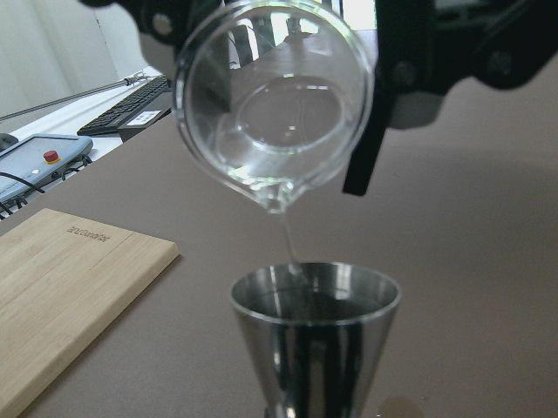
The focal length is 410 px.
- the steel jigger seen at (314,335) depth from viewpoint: 10.1 cm
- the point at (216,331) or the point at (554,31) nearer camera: the point at (554,31)
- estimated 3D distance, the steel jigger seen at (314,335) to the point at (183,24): 9.6 cm
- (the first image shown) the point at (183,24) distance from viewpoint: 12.0 cm
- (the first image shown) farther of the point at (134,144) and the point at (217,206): the point at (134,144)
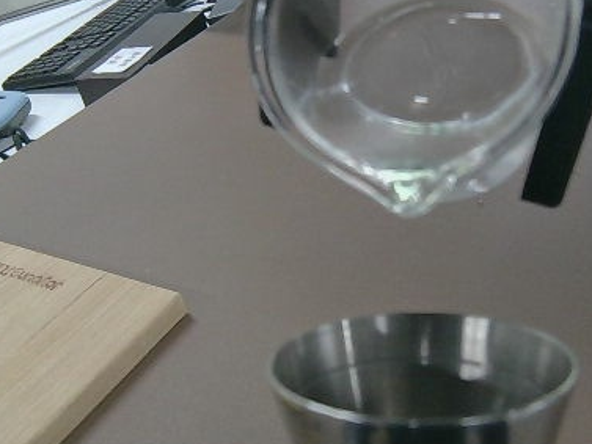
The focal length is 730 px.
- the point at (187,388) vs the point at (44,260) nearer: the point at (187,388)
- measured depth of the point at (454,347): 12.9 cm
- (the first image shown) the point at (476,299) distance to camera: 34.6 cm
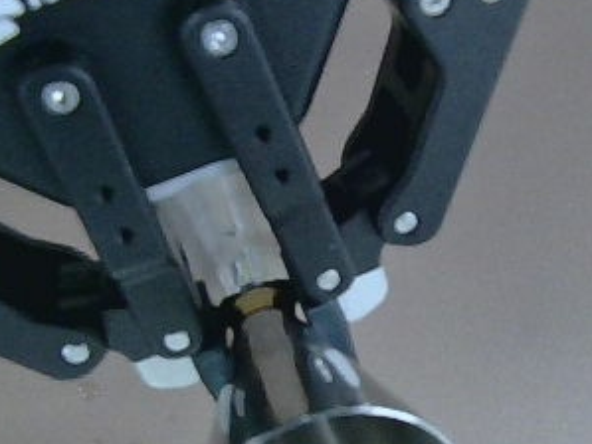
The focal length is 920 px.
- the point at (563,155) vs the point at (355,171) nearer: the point at (355,171)
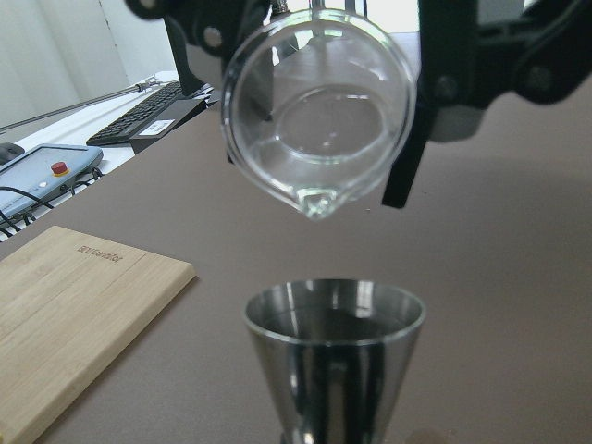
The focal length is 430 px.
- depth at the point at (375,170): 15.6 cm
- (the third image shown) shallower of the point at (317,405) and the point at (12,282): the point at (317,405)
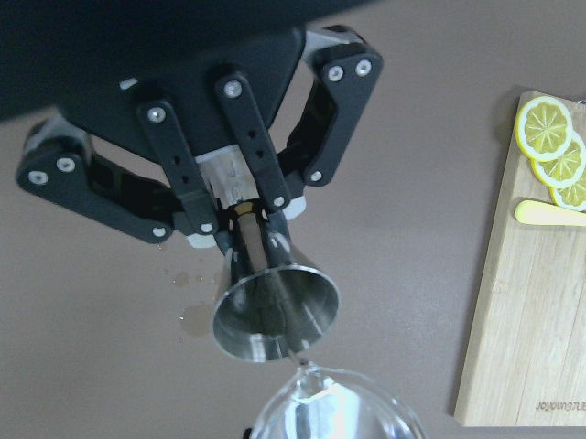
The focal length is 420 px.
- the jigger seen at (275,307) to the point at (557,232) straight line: 35.9 cm
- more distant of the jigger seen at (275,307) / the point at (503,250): the point at (503,250)
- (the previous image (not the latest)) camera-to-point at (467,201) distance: 49.7 cm
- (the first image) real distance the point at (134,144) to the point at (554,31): 71.9 cm
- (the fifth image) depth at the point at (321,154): 17.4 cm
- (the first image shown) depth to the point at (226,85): 12.0 cm
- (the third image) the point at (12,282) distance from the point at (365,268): 7.0 cm
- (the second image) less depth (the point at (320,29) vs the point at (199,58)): the point at (320,29)
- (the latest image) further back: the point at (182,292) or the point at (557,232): the point at (557,232)
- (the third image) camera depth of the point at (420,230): 18.6 cm
